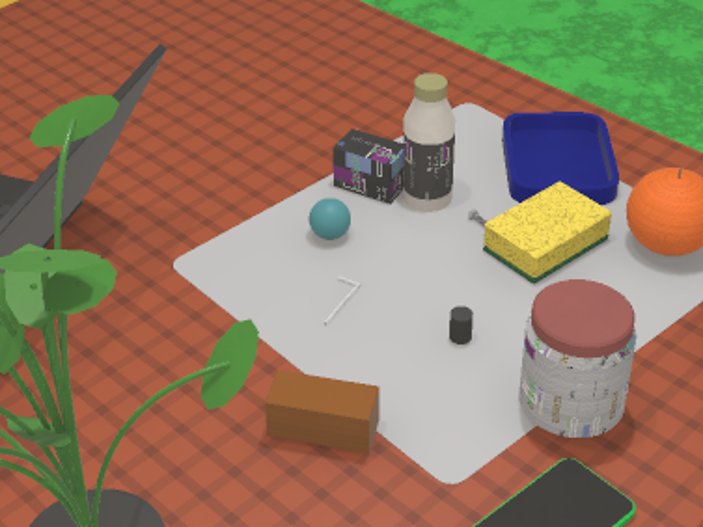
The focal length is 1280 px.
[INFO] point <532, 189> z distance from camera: 1.24 m
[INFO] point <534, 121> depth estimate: 1.34 m
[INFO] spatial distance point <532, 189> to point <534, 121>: 0.13 m
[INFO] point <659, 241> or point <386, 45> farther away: point <386, 45>
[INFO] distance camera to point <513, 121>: 1.34 m
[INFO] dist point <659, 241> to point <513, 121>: 0.25 m
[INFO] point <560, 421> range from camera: 1.01 m
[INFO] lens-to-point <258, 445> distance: 1.02 m
